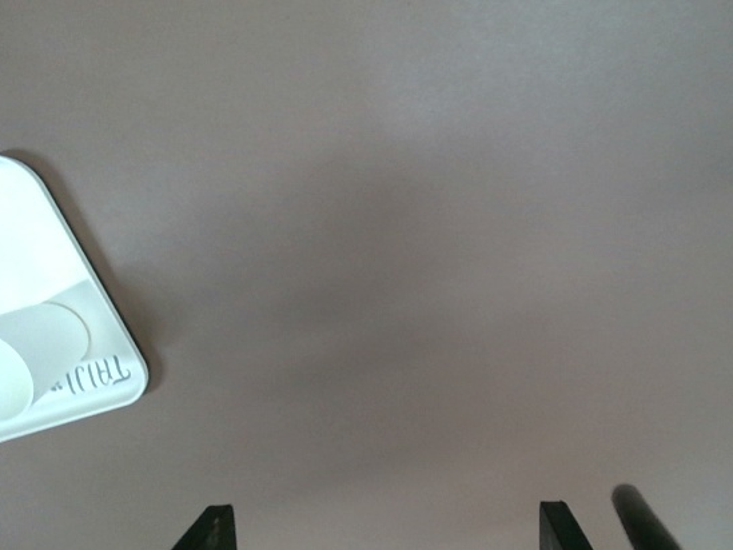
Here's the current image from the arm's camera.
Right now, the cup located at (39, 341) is 35 cm from the gripper tips.
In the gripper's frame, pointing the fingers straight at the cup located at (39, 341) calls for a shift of 27 cm to the left and 2 cm up.
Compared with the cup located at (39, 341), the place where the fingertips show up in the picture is lower.
